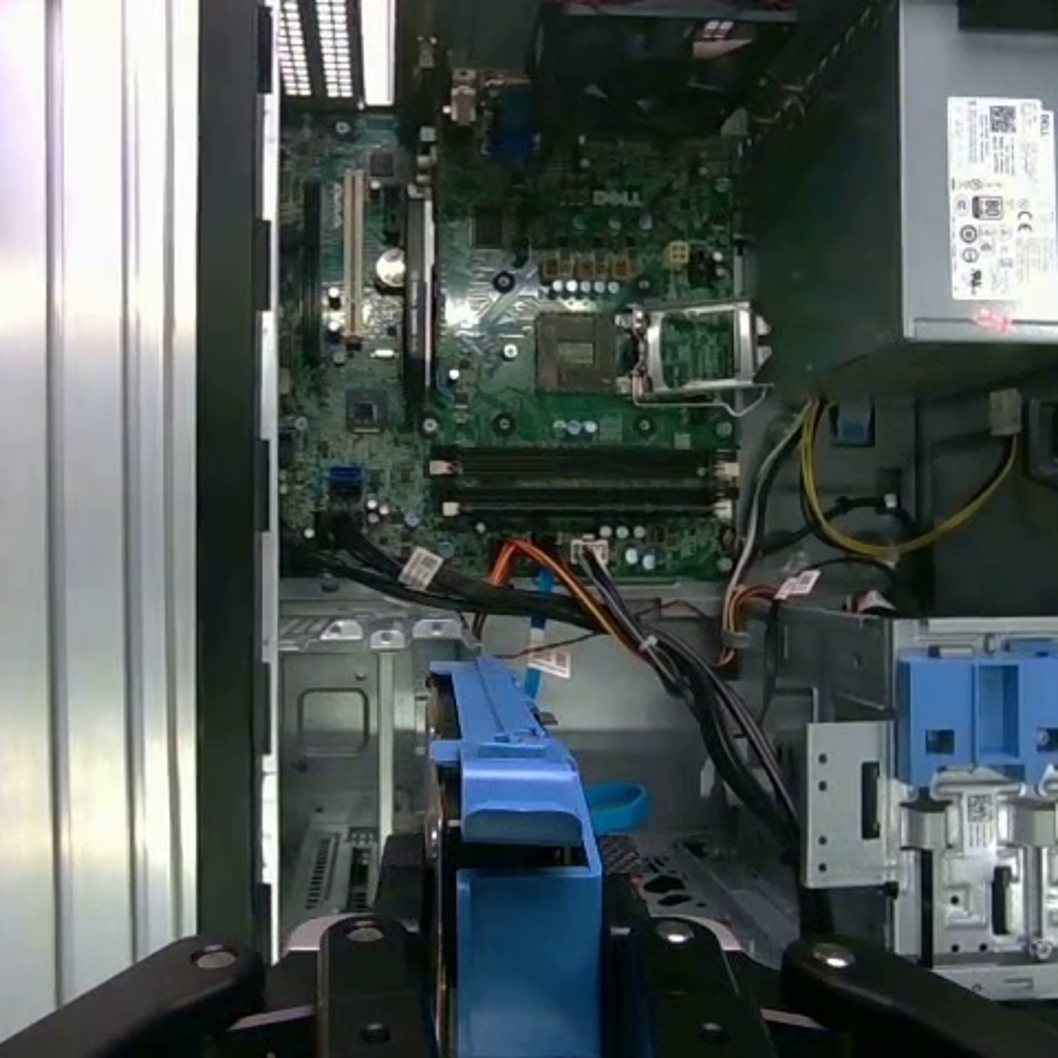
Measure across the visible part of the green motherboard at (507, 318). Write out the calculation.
Real size ~ 19.9 cm
Endpoints: (496, 538), (515, 166)
Apparent size = sqrt((515 - 496)**2 + (538 - 166)**2) = 372 px
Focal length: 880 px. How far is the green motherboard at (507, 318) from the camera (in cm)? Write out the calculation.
Distance from the camera = focal length * real size / apparent size = 880 * 19.9 / 372 = 47.1 cm
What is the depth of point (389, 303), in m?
0.454
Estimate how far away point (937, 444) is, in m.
0.471
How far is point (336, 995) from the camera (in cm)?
9.2
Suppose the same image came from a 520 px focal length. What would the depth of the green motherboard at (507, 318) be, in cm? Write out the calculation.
Distance from the camera = focal length * real size / apparent size = 520 * 19.9 / 372 = 27.8 cm
